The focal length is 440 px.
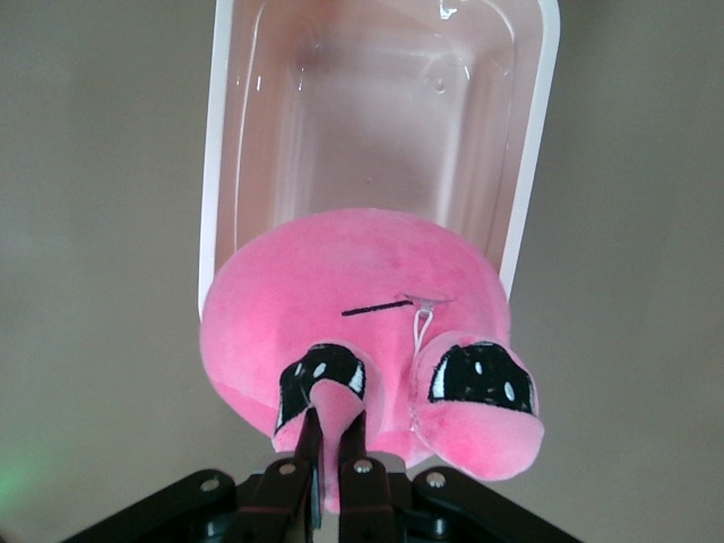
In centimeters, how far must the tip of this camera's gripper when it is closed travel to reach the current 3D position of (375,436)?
1.6

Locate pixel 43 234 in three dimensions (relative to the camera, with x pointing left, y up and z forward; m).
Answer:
(0.345, 0.041, 0.465)

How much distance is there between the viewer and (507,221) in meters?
0.33

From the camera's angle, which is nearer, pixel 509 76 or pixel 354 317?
pixel 354 317

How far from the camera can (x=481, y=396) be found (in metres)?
0.17

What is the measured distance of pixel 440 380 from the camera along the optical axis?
17.3 centimetres

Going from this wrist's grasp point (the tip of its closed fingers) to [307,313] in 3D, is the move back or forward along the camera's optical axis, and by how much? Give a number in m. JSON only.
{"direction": "forward", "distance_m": 0.051}

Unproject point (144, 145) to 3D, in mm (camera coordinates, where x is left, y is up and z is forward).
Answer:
(227, 132, 447)

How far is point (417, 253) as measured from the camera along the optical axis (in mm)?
226

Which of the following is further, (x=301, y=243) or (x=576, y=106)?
(x=576, y=106)

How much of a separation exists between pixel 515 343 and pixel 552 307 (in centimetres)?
5.6

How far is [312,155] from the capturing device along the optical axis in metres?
0.45

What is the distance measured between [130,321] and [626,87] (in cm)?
57.4

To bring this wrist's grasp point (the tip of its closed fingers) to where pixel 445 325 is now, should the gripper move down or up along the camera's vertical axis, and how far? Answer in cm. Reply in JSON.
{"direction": "up", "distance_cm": 3.7}

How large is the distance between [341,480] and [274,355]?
106 millimetres

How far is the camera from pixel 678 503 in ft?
1.72

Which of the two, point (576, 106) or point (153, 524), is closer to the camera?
point (153, 524)

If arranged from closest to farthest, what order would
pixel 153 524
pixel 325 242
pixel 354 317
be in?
pixel 153 524, pixel 354 317, pixel 325 242

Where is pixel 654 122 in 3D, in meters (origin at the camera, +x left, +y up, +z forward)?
(-0.291, 0.151, 0.435)

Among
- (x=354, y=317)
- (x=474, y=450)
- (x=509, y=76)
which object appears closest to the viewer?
(x=474, y=450)

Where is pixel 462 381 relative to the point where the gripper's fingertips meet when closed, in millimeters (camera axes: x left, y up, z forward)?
(-49, 17, 7)

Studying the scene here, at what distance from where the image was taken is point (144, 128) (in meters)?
0.44

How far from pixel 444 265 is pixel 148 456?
47.9 cm

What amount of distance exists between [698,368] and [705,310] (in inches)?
2.67

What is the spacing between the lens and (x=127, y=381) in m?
0.50

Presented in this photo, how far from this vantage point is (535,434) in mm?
166

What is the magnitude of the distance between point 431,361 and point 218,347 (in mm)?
113
